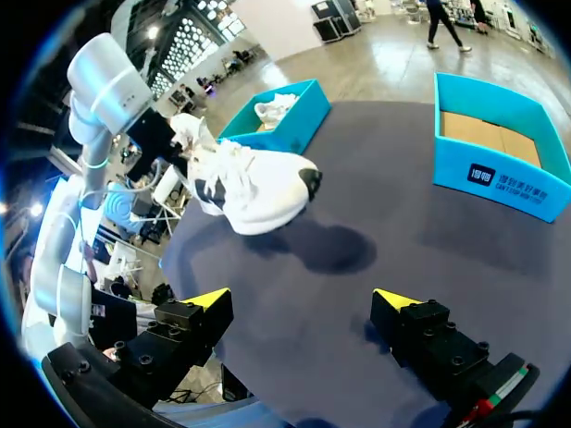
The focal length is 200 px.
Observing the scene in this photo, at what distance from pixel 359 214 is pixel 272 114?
538 millimetres

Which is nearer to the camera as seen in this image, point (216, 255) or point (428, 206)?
point (428, 206)

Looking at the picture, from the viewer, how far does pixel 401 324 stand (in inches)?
2.73

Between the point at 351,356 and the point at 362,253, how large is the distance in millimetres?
213

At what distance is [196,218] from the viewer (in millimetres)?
818

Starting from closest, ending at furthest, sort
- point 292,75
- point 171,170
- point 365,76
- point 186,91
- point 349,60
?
point 171,170 < point 365,76 < point 349,60 < point 292,75 < point 186,91

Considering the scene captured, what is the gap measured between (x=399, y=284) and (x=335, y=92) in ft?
8.705

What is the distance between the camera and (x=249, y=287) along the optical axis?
0.486 m

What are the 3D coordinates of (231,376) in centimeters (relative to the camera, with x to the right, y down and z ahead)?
(-34.9, 95.5, 82.3)

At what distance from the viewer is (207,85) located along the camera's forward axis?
5.989 m

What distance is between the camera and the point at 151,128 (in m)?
0.243

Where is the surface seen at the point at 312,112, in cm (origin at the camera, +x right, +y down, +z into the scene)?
(8.5, -35.0, 59.8)

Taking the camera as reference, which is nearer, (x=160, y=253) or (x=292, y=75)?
(x=160, y=253)

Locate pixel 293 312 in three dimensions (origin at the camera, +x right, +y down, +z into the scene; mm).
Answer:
(15, 217, 389)

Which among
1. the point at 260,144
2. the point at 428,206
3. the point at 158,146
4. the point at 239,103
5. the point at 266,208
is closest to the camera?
the point at 266,208

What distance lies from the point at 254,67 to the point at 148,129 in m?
7.088

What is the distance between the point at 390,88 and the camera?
1.747 m

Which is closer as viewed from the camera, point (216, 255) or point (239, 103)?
point (216, 255)

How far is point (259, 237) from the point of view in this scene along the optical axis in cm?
54.8

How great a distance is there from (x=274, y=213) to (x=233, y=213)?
0.219 ft

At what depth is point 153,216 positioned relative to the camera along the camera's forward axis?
236.3 cm

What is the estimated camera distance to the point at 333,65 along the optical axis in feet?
9.021

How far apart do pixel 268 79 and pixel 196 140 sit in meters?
3.125
